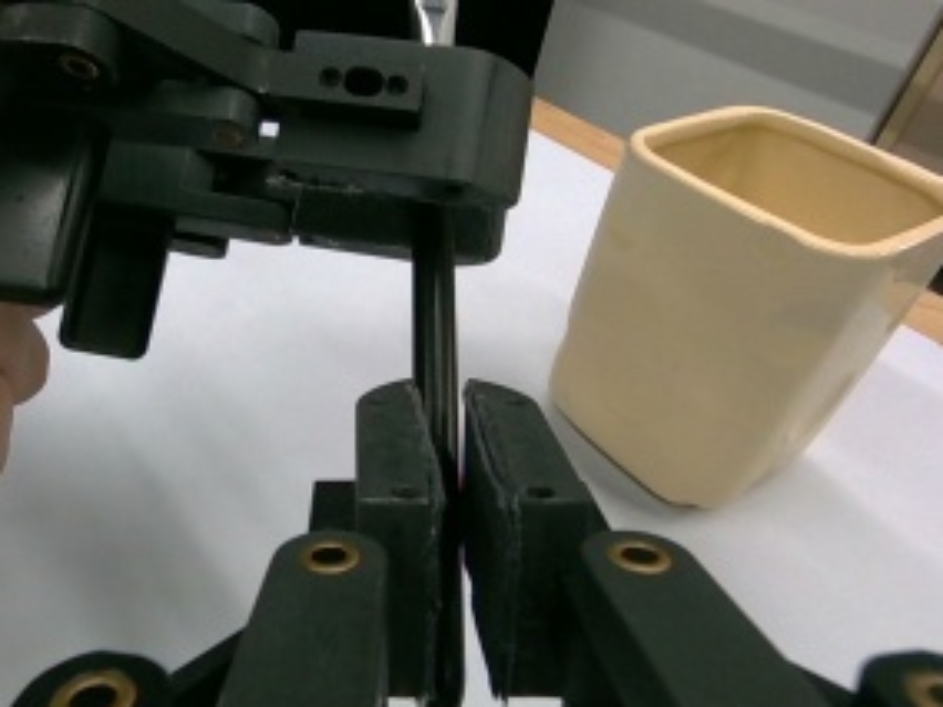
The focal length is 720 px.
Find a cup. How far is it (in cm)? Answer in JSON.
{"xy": [752, 300], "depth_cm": 19.4}
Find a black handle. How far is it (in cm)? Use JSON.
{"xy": [436, 333], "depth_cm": 10.8}
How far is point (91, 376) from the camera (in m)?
0.278
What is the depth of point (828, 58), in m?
1.207
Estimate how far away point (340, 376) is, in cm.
29.1
